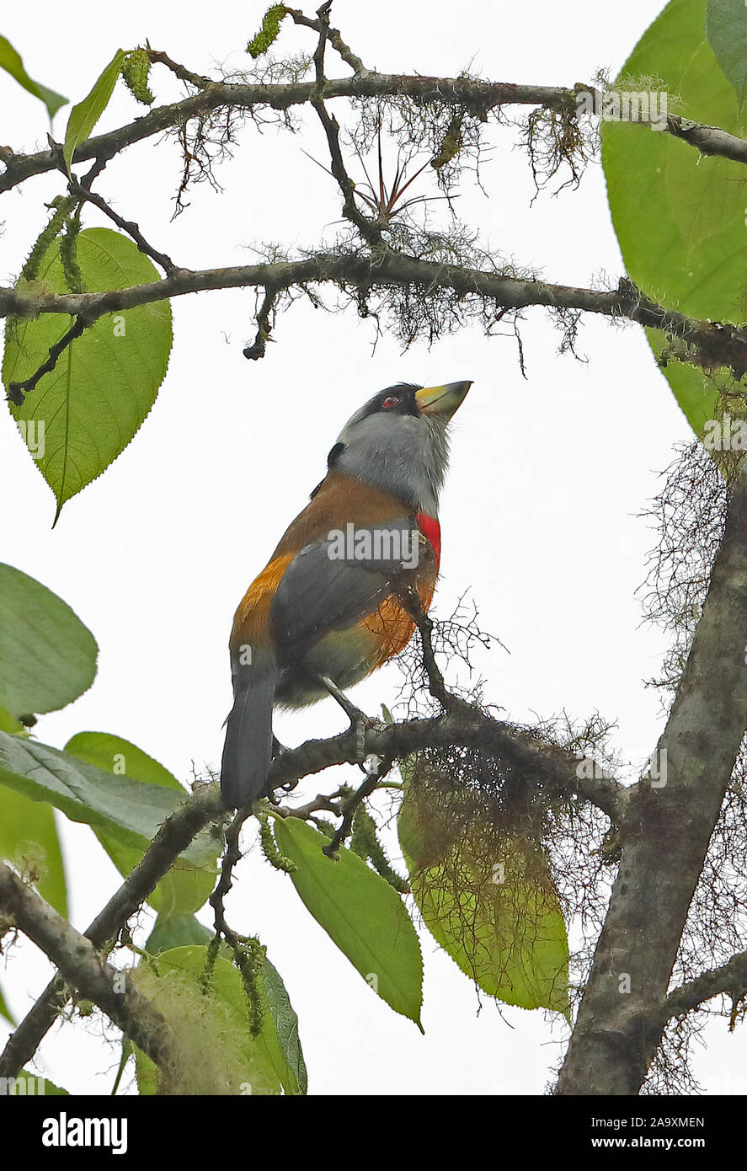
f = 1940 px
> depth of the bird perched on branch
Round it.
80 centimeters, roughly.
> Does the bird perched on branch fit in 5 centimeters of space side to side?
Nope
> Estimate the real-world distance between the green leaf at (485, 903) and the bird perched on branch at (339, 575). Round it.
approx 20 centimeters
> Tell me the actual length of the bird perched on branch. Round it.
Somewhere around 20 centimeters.
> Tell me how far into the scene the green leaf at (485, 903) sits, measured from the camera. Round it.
I'd estimate 65 centimeters.
